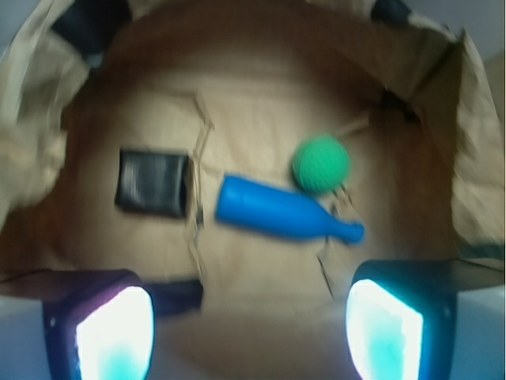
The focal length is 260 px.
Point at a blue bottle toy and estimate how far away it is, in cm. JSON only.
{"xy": [250, 205], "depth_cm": 18.9}
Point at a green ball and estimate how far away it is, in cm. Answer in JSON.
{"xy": [320, 166], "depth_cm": 19.2}
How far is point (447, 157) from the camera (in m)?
0.14
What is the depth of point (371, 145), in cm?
22.0
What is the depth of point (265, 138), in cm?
22.0
